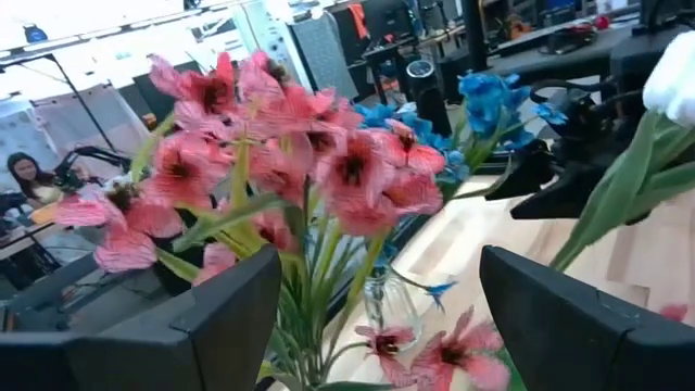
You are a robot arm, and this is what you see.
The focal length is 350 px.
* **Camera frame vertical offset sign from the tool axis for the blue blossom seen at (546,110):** Up
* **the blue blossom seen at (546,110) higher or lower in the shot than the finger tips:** Higher
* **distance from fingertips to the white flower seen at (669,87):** 0.203 m
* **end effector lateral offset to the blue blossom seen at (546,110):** Right 0.178 m
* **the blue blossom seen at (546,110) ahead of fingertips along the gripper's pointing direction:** 0.251 m
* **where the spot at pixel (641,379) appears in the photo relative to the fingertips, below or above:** Below
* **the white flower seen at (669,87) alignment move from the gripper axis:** Right 0.166 m, up 0.047 m
